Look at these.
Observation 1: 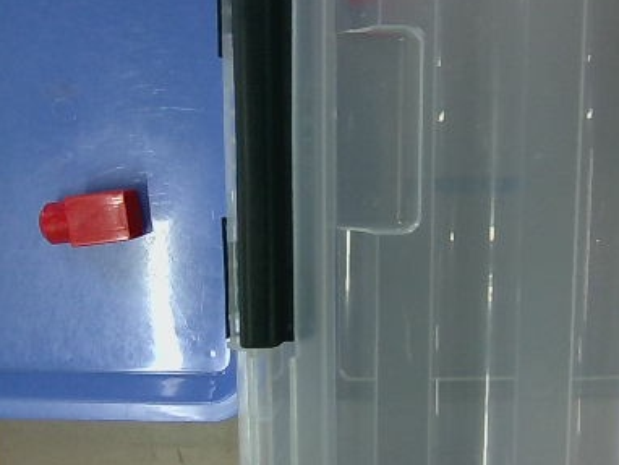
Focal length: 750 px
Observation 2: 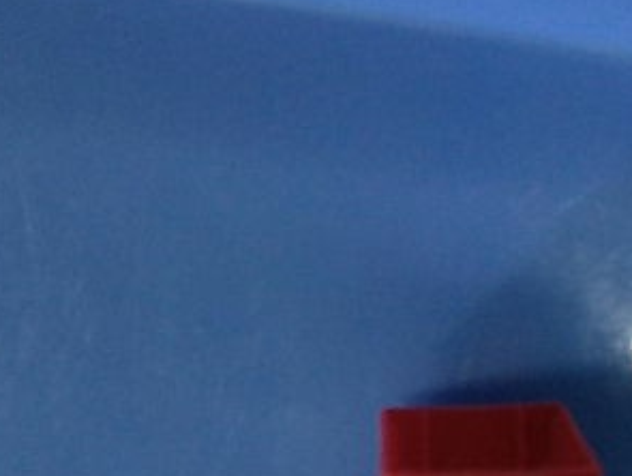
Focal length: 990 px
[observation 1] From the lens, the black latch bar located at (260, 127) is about 12.2 inches away.
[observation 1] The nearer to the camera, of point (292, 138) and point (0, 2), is point (292, 138).
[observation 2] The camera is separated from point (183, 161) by 6.7 inches.
